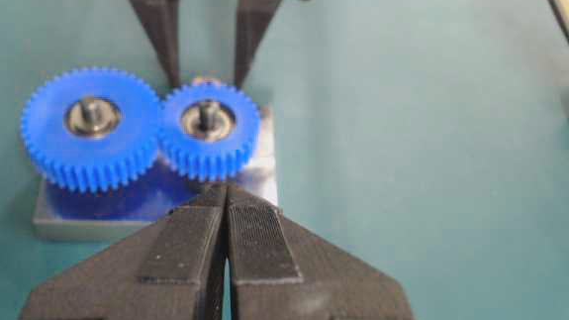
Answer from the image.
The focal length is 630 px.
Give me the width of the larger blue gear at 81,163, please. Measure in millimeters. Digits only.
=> 79
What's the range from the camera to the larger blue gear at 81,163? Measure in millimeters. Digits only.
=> 351
